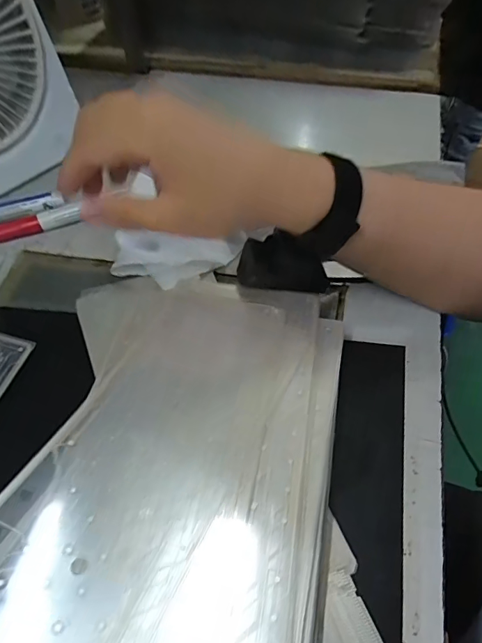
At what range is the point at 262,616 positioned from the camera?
202 millimetres

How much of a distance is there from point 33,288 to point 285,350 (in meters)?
0.247

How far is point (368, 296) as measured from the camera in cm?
38.7

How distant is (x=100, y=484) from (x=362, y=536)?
0.527 feet

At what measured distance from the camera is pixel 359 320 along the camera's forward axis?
0.369 metres

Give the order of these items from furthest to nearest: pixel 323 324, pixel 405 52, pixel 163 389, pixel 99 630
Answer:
pixel 405 52, pixel 323 324, pixel 163 389, pixel 99 630

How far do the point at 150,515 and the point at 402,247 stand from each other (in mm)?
243

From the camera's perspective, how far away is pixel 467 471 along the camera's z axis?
0.619 meters

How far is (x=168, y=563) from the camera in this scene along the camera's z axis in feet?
0.742

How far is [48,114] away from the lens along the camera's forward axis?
0.517m

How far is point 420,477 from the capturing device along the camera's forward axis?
0.273 m

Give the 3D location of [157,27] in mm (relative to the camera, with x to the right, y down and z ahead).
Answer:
(-110, -406, 755)

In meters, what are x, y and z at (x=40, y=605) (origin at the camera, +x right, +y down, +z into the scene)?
(-0.101, 0.145, 0.216)

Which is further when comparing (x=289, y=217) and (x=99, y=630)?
(x=289, y=217)

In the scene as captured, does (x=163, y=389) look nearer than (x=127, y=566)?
No

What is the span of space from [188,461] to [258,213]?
0.166 meters

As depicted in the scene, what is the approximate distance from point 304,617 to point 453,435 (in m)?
0.513

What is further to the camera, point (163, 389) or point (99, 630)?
point (163, 389)

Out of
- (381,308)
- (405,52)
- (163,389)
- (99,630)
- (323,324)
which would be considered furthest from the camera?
(405,52)

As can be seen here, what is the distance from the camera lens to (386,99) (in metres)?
0.610

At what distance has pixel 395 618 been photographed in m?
0.219

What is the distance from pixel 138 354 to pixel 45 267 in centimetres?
18.5

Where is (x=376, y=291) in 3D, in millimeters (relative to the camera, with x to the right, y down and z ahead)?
(119, -21, 387)
